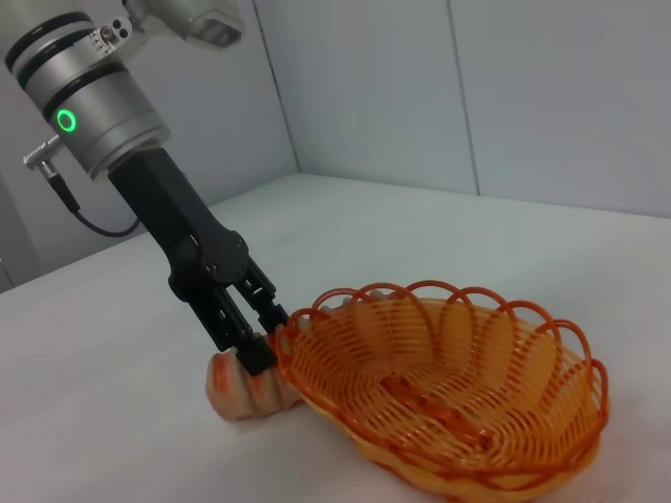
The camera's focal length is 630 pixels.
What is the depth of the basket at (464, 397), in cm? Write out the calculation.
Real size ≈ 19.1 cm
Edge pixels: (276, 337), (600, 433)
Size in the image = √((600 − 276)² + (433 − 337)²) = 338 px
Depth = focal length × real size / size in the image = 630 × 19.1 / 338 = 35.6 cm
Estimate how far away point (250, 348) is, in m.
0.38
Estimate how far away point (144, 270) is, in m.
0.76
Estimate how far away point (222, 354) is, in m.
0.40
